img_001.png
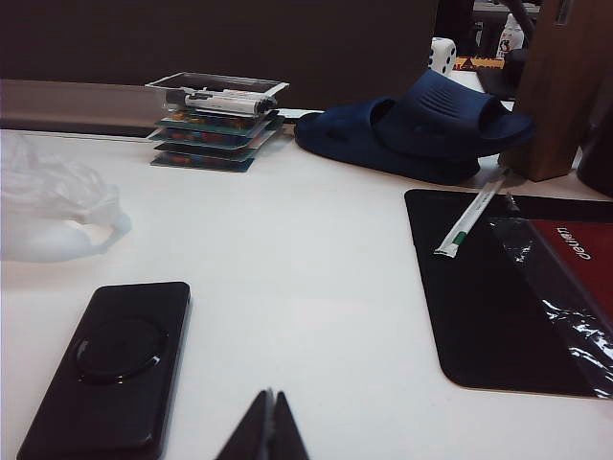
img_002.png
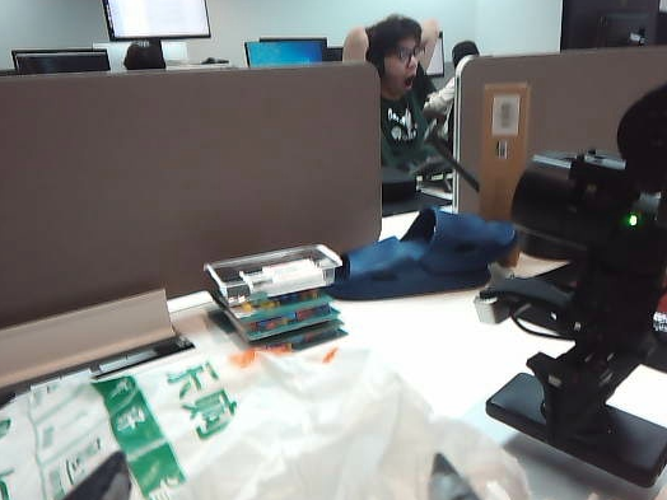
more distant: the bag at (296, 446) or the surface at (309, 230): the surface at (309, 230)
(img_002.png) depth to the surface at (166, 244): 82.7 centimetres
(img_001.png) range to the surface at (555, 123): 52.5 centimetres
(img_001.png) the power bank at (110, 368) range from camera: 25.9 centimetres
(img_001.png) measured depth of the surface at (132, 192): 50.4 centimetres
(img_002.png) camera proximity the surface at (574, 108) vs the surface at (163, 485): the surface at (163, 485)
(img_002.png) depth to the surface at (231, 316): 75.2 centimetres
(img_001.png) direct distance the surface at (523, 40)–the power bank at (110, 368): 122.1 centimetres
